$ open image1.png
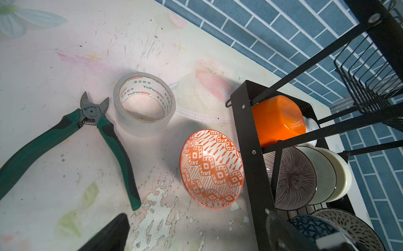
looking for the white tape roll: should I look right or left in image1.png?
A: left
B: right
A

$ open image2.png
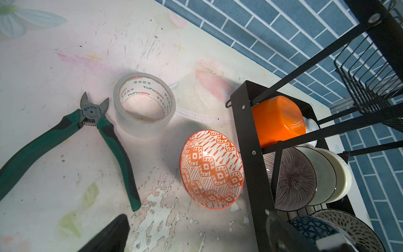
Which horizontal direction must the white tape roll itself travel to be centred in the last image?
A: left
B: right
B

